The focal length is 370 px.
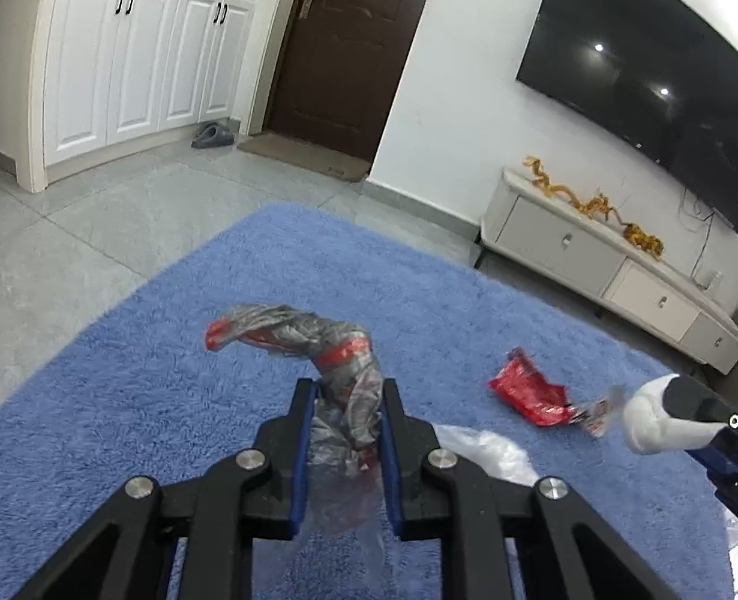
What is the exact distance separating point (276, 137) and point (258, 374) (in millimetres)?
2409

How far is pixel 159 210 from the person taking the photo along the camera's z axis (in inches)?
46.55

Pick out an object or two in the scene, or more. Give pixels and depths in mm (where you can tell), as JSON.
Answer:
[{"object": "low TV cabinet", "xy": [611, 266], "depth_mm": 1340}, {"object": "blue rug", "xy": [143, 398], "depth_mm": 166}, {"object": "tiled floor", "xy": [23, 248]}, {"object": "dark brown door", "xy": [353, 26], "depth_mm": 1865}, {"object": "grey slipper", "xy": [212, 134], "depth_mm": 1894}, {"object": "wall TV", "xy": [653, 74]}]

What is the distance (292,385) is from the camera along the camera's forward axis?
209 millimetres

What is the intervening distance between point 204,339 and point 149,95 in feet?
6.123

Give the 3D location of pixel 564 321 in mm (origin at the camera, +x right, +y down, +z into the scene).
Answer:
(218, 24, 367)

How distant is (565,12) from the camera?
1020 millimetres

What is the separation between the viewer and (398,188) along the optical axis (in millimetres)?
1769

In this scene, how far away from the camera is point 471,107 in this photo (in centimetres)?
144.7

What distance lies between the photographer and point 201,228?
116.8cm

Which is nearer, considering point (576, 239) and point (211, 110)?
point (576, 239)

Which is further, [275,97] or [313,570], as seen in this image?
[275,97]

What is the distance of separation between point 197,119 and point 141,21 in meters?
0.819

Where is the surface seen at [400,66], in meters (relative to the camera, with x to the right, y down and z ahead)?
(0.212, -1.423, 1.919)

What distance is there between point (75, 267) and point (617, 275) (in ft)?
6.625

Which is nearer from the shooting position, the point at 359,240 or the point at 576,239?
the point at 359,240

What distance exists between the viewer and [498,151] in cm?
150.4

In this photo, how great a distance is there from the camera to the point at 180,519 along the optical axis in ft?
0.194
